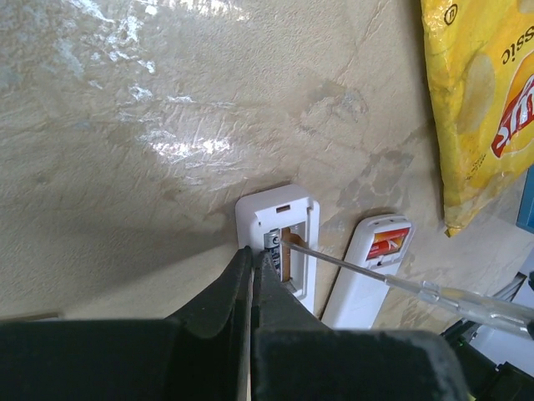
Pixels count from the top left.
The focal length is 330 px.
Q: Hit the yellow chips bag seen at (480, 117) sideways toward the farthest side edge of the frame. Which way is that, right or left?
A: left
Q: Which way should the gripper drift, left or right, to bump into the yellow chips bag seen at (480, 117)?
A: right
